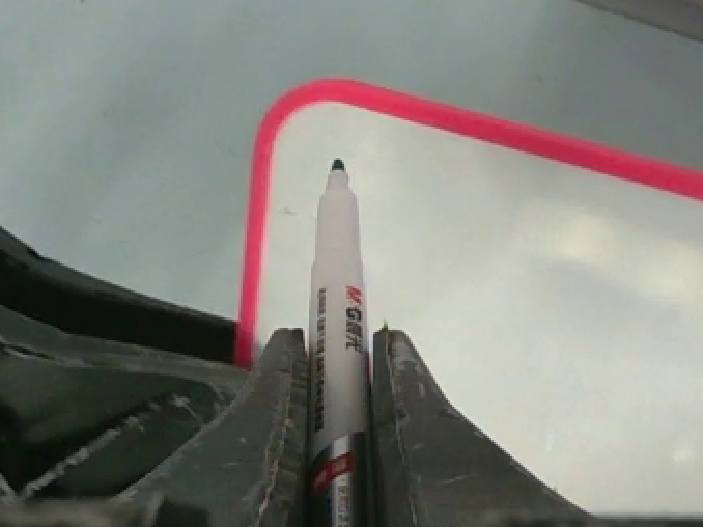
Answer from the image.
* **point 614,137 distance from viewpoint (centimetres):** 47.5
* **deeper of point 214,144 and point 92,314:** point 214,144
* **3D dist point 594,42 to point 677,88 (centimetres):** 5.3
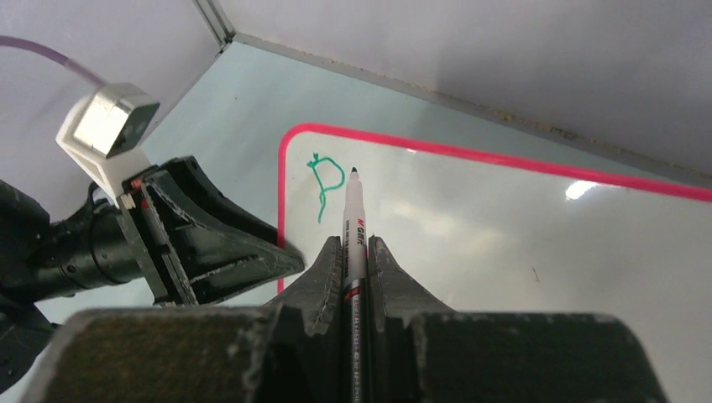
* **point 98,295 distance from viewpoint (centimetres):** 48.0
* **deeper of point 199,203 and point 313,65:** point 313,65
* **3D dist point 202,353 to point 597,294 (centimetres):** 23.6
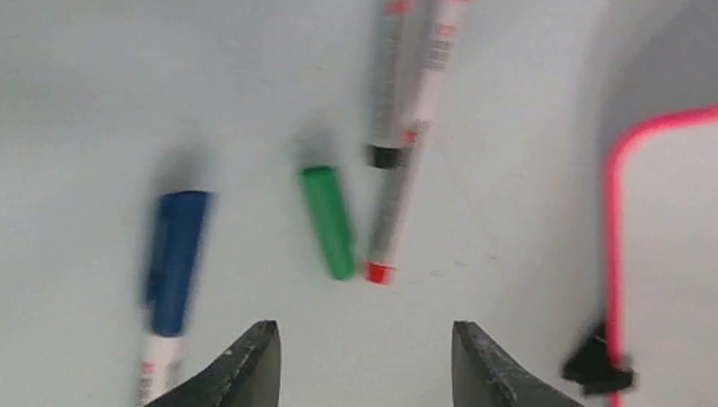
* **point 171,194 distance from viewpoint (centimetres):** 17.4
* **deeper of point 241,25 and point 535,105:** point 535,105
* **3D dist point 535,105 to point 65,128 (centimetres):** 19.0
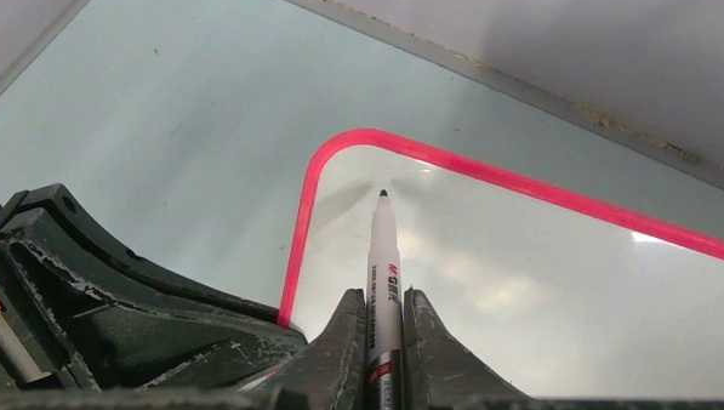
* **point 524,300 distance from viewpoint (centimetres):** 20.3
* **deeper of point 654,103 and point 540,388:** point 654,103
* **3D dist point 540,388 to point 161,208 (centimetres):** 34.5
